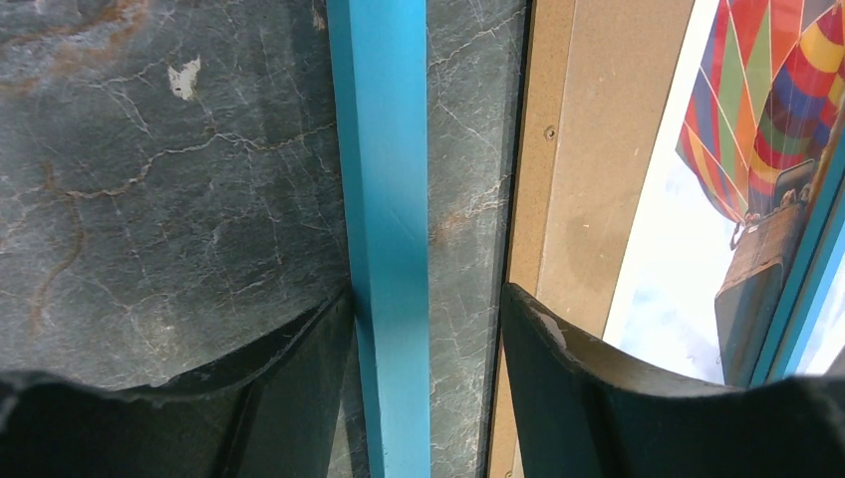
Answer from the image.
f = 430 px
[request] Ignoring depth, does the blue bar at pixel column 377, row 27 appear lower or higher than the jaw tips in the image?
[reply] higher
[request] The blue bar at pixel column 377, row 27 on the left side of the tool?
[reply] yes
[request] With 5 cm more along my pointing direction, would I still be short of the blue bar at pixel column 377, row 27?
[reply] no
